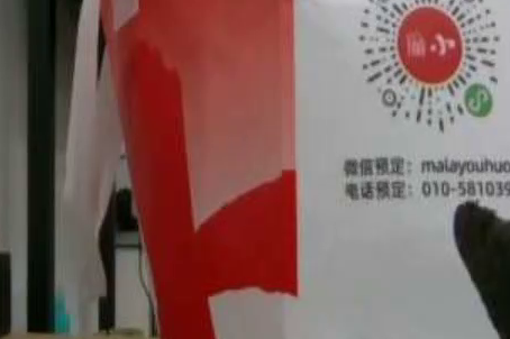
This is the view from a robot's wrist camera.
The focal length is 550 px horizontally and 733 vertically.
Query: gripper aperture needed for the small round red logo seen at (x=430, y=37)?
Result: A gripper closing on the small round red logo seen at (x=430, y=37) needs an opening of about 2.2 centimeters.
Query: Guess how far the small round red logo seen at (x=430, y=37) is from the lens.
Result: From the lens, the small round red logo seen at (x=430, y=37) is about 18.3 centimeters away.
